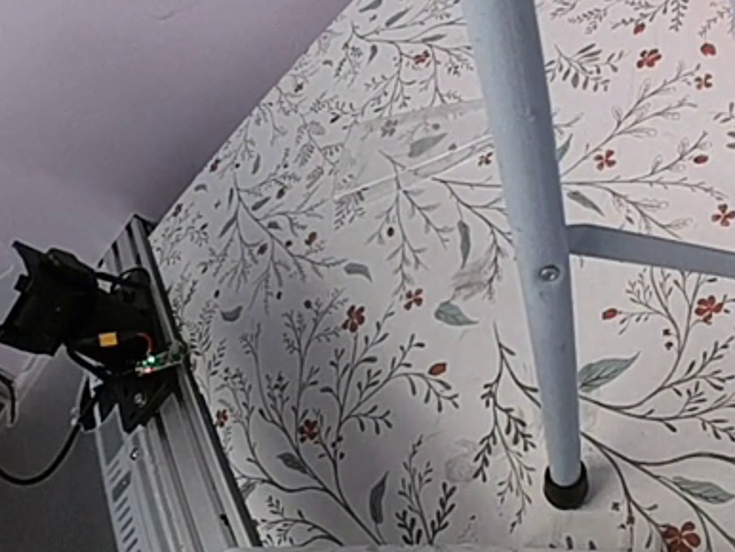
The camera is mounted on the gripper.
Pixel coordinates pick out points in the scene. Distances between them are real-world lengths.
distance the point at (x=221, y=339) to the point at (x=96, y=457):
182 mm.
lens-to-point at (x=444, y=158) distance:
436 mm.
the point at (x=96, y=457) vs the point at (x=705, y=42) closest:
The point at (x=705, y=42).
the point at (x=139, y=532) z-depth:
449 mm.
the point at (x=10, y=307) distance from viewpoint:
464 mm.
the point at (x=221, y=339) distance from lens:
502 mm.
camera depth of the point at (x=259, y=402):
435 mm.
